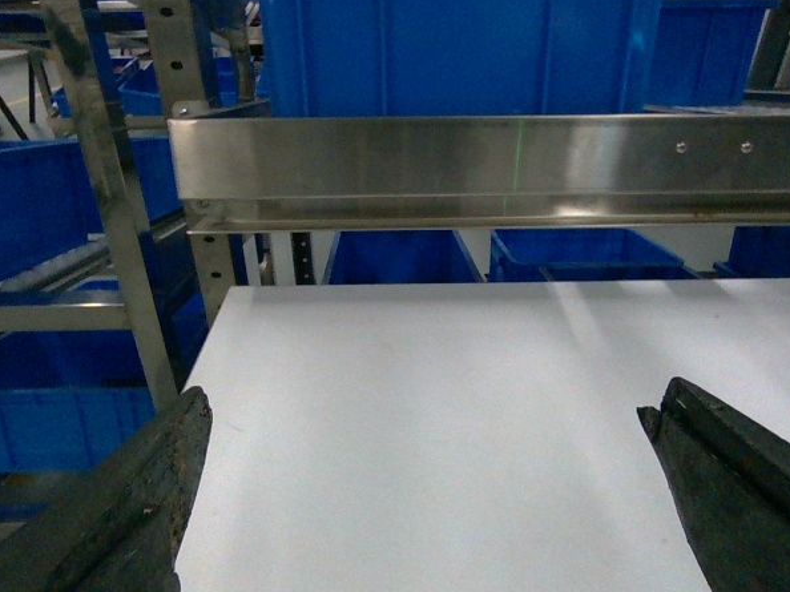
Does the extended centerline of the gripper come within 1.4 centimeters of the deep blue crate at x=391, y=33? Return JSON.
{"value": false}

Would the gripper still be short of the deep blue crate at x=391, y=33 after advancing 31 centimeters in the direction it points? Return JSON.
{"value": true}

